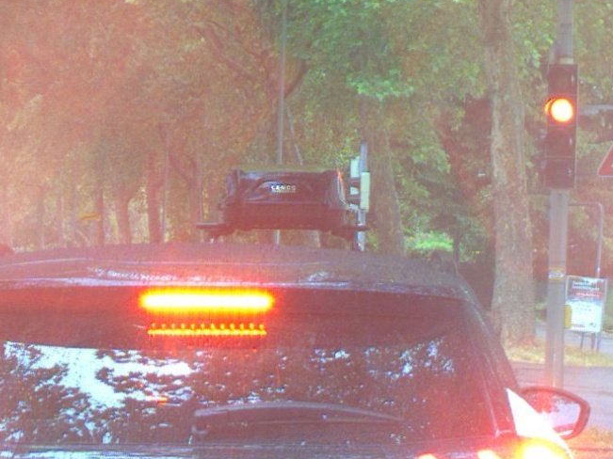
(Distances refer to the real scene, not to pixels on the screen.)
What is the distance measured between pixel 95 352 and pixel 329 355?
0.45m

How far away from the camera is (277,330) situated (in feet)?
20.2

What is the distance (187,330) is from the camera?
6.27 m

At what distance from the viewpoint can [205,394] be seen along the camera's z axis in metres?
6.19

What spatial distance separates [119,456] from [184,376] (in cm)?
20

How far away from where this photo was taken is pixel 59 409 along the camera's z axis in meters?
6.33

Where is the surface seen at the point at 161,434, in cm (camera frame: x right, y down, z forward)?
(-28, 39, 616)

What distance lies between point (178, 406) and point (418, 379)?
46 centimetres

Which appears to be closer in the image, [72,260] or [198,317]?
[72,260]

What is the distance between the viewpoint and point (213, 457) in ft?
20.3

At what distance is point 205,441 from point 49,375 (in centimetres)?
35

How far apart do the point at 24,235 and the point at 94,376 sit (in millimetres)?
302

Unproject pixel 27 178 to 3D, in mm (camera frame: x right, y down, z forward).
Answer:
(-533, -98, 6196)

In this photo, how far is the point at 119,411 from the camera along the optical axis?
6198 millimetres

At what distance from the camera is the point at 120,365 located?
244 inches

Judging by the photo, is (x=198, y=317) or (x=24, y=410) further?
(x=198, y=317)

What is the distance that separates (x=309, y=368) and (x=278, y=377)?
92 mm

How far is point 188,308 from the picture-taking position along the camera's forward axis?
620 centimetres

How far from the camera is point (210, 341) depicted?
244 inches

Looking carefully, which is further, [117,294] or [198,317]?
[198,317]

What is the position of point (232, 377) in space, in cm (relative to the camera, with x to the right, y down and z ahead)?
(-14, 28, 620)
